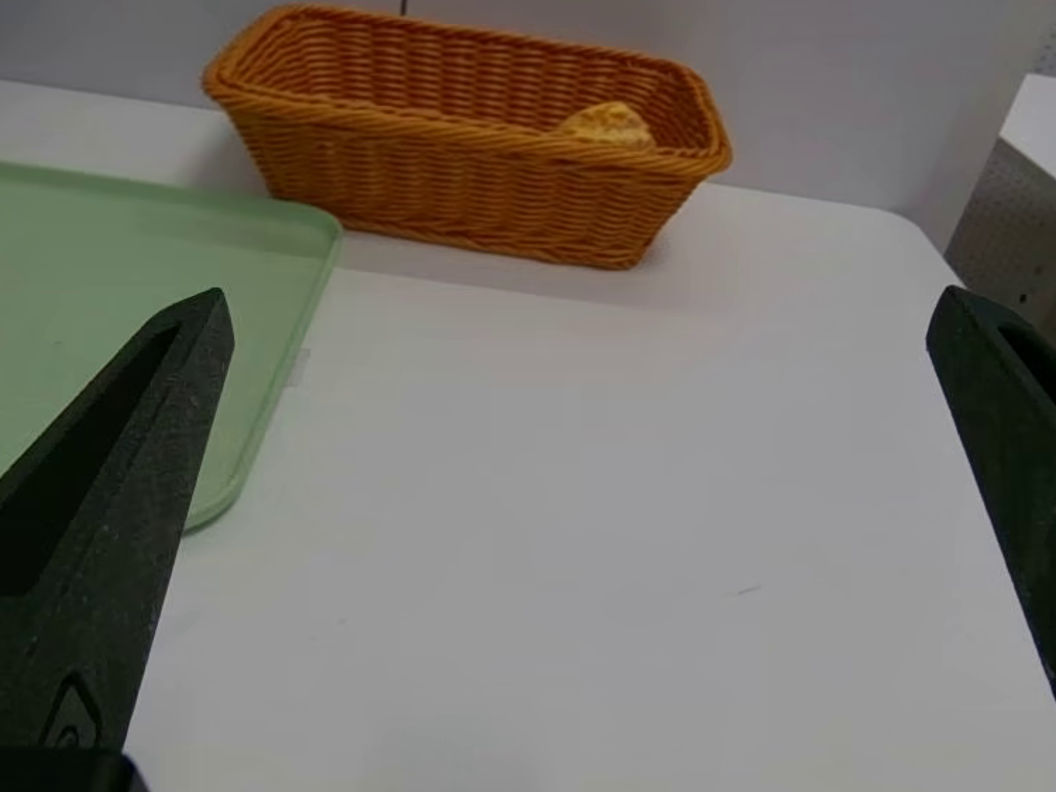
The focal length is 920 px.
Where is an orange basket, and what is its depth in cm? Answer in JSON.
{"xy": [368, 148], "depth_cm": 49.2}
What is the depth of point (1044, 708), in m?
0.32
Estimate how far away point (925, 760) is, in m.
0.29
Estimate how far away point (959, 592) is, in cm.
36.2
